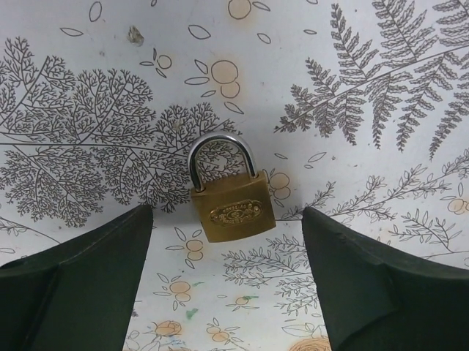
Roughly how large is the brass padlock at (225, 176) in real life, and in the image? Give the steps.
Actual size ~ 5.6 cm
Opposite edges: (216, 131), (239, 239)
Size in pixels = sqrt((239 - 216)**2 + (239 - 131)**2) = 110 px
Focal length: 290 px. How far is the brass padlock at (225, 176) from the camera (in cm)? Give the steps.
Distance = focal length * actual size / size in pixels = 290 * 5.6 / 110 = 14.8 cm
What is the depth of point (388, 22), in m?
0.112
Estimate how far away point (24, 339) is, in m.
0.062
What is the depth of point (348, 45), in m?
0.116
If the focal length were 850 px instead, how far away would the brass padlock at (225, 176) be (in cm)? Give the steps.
Distance = focal length * actual size / size in pixels = 850 * 5.6 / 110 = 43.3 cm
